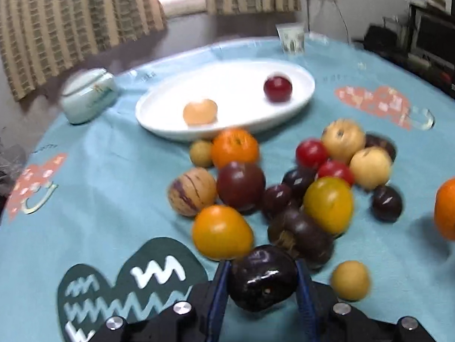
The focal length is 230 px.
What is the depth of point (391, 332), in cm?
6.7
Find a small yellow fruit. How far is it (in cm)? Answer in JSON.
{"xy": [350, 280], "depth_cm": 12.6}
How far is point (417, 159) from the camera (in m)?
0.226
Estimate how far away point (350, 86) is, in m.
0.347
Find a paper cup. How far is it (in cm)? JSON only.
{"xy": [292, 38], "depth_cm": 44.8}
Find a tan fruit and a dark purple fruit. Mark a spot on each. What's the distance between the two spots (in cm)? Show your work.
Tan fruit: pixel (200, 111), depth ≈ 25.1 cm
Dark purple fruit: pixel (263, 283), depth ≈ 10.4 cm
Difference in the image plane ≈ 16.5 cm
Depth difference = 25.1 − 10.4 = 14.7 cm
Distance = √(difference in the image plane² + depth difference²) = √(16.5² + 14.7²) = 22.1 cm
